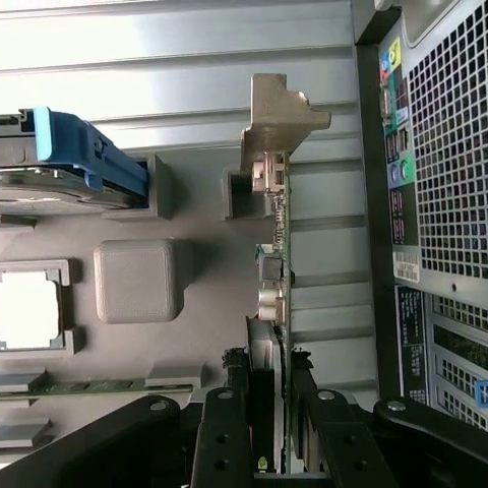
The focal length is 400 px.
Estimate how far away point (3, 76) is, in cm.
28.1
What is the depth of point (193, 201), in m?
0.278
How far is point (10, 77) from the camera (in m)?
0.281
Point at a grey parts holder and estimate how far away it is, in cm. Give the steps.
Location: (142, 277)
Endpoints: (142, 239), (144, 322)
Size in the image = sqrt((144 - 142)^2 + (322 - 239)^2) = 83 px
Physical size: about 2.8 cm
Distance from the camera = focal length * physical size / size in the image = 400 * 2.8 / 83 = 13.5 cm
